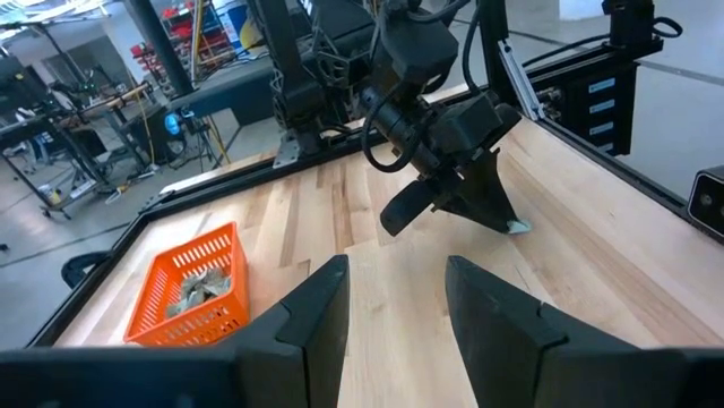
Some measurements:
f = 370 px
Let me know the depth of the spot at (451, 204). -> Roughly 37.4cm
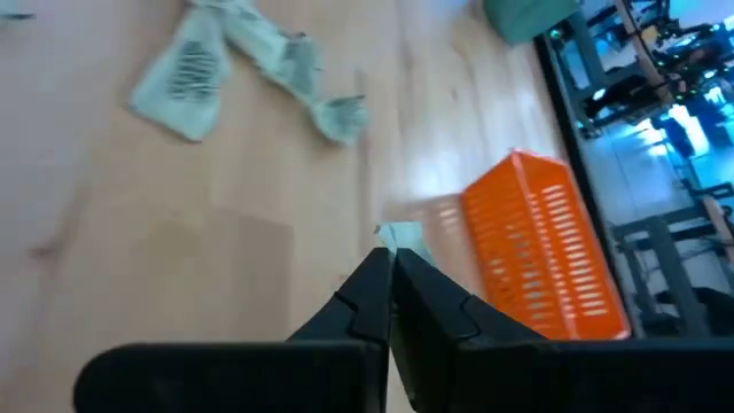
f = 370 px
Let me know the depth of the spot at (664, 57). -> Roughly 279.8cm
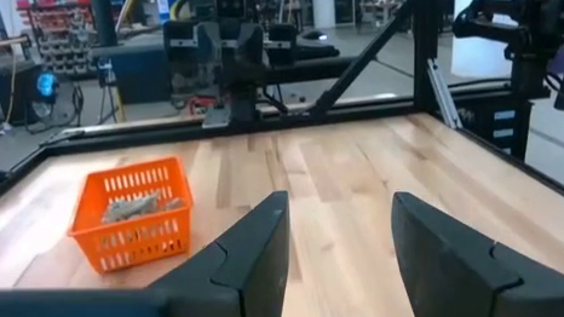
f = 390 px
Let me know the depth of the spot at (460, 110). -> Roughly 74.9cm
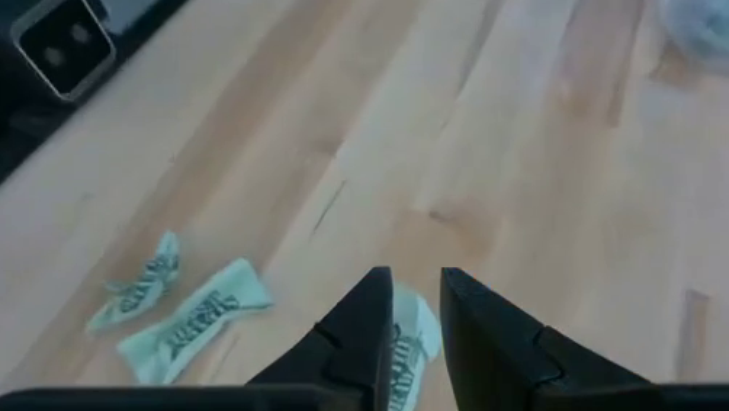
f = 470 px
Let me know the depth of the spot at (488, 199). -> Roughly 23.2cm
